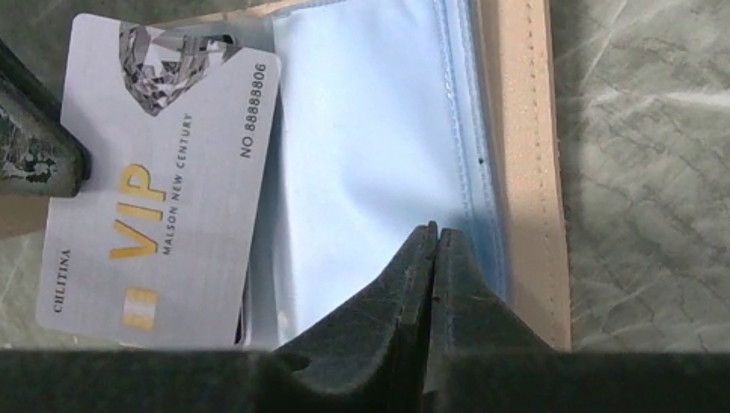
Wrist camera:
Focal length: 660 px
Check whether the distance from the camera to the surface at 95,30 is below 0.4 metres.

Yep.

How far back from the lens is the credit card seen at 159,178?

About 0.183 metres.

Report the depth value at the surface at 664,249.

About 0.130 metres.

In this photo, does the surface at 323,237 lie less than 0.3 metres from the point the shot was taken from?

Yep.

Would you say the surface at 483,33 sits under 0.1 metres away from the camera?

Nope.

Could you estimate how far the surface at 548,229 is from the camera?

About 0.142 metres.

